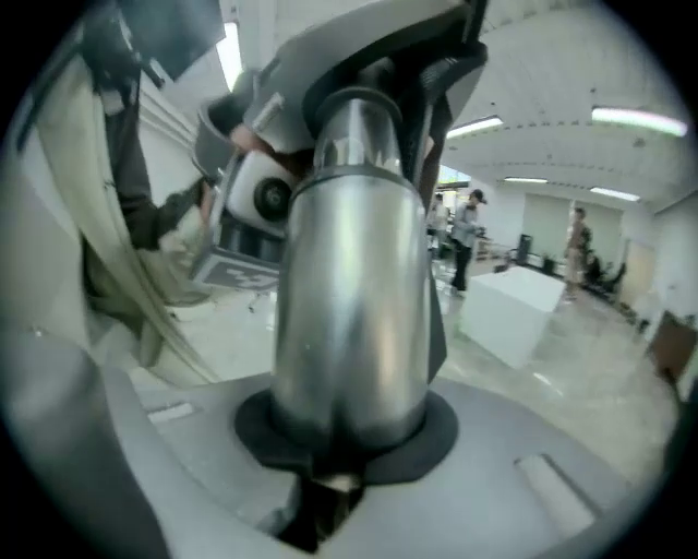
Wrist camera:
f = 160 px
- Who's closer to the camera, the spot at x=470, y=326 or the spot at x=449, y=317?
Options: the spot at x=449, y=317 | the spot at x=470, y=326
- the spot at x=470, y=326
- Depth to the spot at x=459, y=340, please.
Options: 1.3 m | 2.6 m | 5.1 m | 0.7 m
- 1.3 m
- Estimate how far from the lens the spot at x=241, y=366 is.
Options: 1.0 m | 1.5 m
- 1.0 m
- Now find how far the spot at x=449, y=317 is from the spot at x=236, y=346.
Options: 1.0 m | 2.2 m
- 2.2 m
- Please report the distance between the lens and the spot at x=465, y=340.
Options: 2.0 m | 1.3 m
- 1.3 m
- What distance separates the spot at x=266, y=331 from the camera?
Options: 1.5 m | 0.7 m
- 1.5 m
